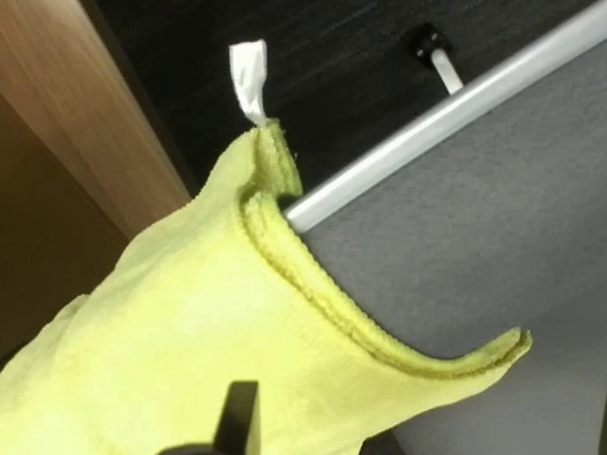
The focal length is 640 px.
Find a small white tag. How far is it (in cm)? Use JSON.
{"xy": [245, 53], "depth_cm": 26.9}
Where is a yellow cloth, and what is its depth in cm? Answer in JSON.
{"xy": [218, 307], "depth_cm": 18.3}
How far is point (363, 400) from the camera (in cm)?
20.1
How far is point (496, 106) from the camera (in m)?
0.16
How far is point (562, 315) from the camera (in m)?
0.69
